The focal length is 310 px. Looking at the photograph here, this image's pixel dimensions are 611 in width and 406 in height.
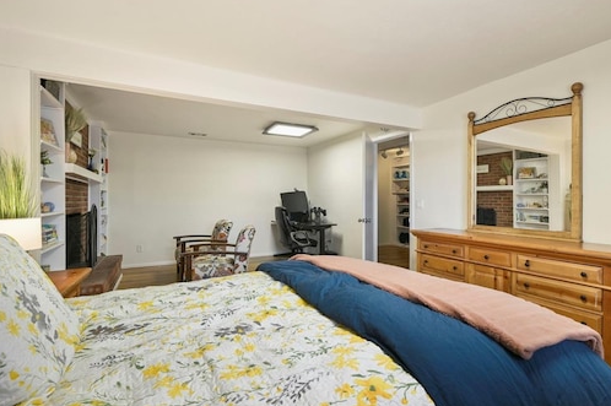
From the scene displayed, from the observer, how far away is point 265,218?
21.6 feet

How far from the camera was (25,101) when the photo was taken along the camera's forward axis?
232 centimetres

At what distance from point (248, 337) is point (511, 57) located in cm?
286

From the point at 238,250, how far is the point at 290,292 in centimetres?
203

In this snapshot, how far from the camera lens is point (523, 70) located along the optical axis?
2.69 metres

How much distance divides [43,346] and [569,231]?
3200 millimetres

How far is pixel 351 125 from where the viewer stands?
4.82 meters

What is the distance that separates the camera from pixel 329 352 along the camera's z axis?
1.01 meters

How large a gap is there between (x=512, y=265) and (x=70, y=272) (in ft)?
10.9

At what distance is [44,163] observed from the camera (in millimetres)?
2907

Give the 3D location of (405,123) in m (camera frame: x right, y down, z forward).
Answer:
(1.26, -0.99, 3.79)

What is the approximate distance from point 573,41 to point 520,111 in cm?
69

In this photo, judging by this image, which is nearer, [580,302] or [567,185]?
[580,302]

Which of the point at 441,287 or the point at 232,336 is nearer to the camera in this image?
the point at 232,336

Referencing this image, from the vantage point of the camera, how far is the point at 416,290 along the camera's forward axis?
4.51 feet

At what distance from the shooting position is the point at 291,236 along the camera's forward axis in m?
5.46

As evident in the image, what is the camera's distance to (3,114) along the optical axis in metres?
2.29

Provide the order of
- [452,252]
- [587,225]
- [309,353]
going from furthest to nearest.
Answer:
[452,252] > [587,225] > [309,353]

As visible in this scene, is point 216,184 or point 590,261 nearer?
point 590,261

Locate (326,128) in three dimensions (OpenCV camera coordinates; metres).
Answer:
(0.37, -1.20, 4.97)

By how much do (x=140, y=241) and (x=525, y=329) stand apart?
19.4 feet

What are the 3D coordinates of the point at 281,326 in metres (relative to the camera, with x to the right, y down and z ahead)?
(-0.09, 0.49, 1.25)

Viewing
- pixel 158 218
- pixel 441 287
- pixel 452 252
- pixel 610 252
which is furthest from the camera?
pixel 158 218
